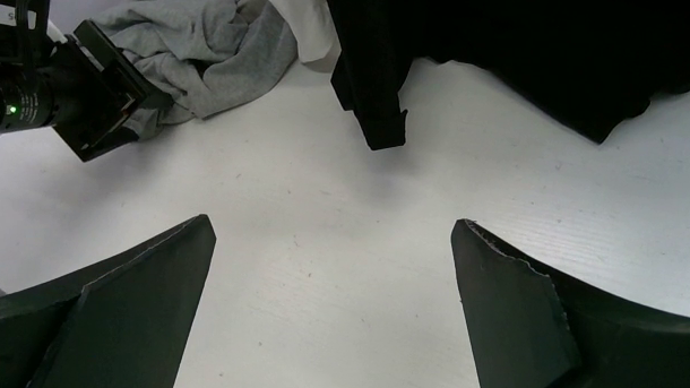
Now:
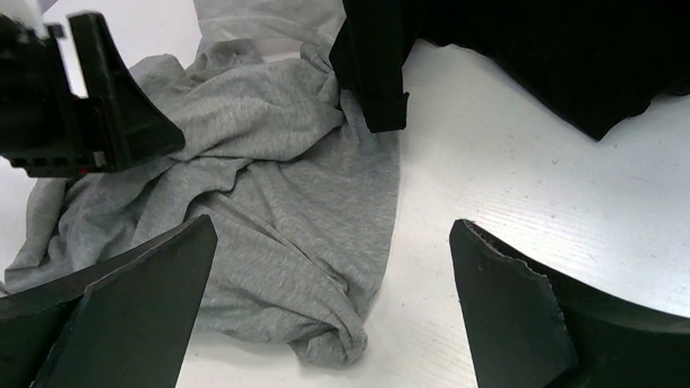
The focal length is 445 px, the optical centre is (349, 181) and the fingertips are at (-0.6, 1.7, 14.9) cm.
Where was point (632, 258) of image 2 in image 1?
[642, 257]
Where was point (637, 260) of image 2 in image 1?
[646, 259]
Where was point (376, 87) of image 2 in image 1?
[372, 107]
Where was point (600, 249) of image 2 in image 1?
[608, 250]
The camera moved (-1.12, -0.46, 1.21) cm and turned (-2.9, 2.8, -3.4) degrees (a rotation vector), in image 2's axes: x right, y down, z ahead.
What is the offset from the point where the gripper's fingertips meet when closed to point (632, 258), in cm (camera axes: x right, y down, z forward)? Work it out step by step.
In image 1: (642, 257)
Lens distortion: small
Without the rotation = (642, 257) rotated by (2.9, -2.8, 3.4) degrees = (605, 248)
Parallax in x = 605 − 632 = -27 px
Pixels from centre = 605 − 349 = 256 px
Depth = (focal length × move right − pixels from centre × move ahead) ÷ parallax = (445 × (-1.12) − 256 × 1.21) ÷ (-27) = (-498.4 − 309.76) ÷ (-27) = -808.16 ÷ (-27) = 29.9 cm
Right of the camera ≈ 19.3 cm
Down from the camera ≈ 5.3 cm
Offset = (right, down, depth) − fingertips = (19.3, 5.3, 29.9) − (-0.6, 1.7, 14.9) = (19.9, 3.6, 15.0) cm
Between the fingers? no
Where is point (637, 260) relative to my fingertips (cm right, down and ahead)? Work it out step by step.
In image 1: (646, 259)
Lens distortion: small
Without the rotation = (646, 259) rotated by (2.9, -2.8, 3.4) degrees = (609, 250)
Parallax in x = 609 − 637 = -28 px
Pixels from centre = 609 − 349 = 260 px
Depth = (focal length × move right − pixels from centre × move ahead) ÷ parallax = (445 × (-1.12) − 260 × 1.21) ÷ (-28) = (-498.4 − 314.6) ÷ (-28) = -813 ÷ (-28) = 29.0 cm
Right of the camera ≈ 19.0 cm
Down from the camera ≈ 5.3 cm
Offset = (right, down, depth) − fingertips = (19.0, 5.3, 29.0) − (-0.6, 1.7, 14.9) = (19.6, 3.6, 14.1) cm
Between the fingers? no
